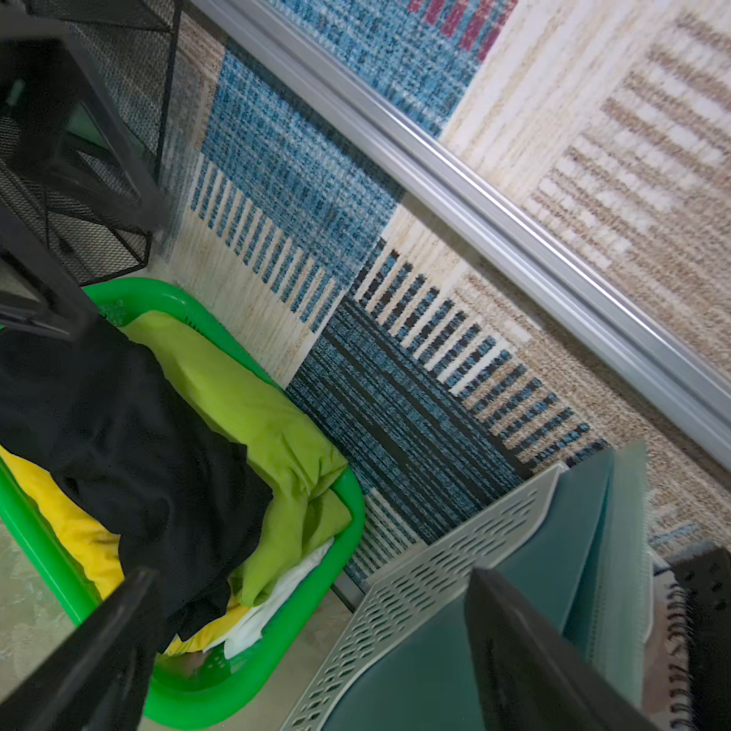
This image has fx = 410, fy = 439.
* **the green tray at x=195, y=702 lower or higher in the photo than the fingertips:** Lower.
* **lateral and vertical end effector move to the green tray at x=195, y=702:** Left: 83 millimetres, then down: 225 millimetres.
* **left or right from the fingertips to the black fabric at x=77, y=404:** Left.
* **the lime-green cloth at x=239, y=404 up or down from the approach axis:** Down.
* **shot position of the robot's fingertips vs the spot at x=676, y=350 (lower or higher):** Lower.
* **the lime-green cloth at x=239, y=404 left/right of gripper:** Left.
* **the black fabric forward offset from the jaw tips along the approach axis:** 197 millimetres.
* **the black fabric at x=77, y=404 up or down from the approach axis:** Down.
